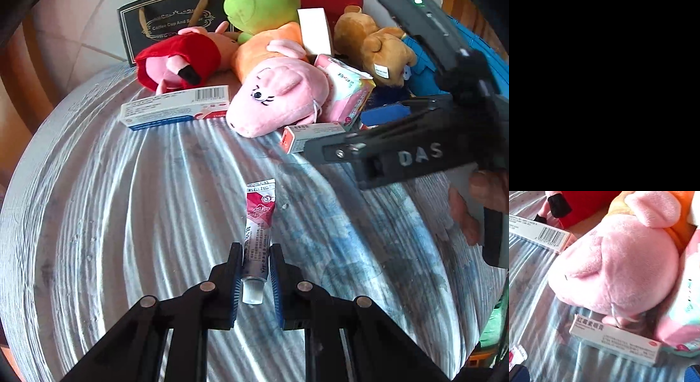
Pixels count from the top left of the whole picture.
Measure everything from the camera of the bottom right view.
Is the small white medicine box seen at x=615, y=339 small enough across to fit a 0.03 m opening? Yes
Find the distance between the small white medicine box seen at x=615, y=339 and the camera. In m, please. About 0.143 m
Measure longest side of the small white medicine box seen at x=615, y=339. In m, please. About 0.071 m
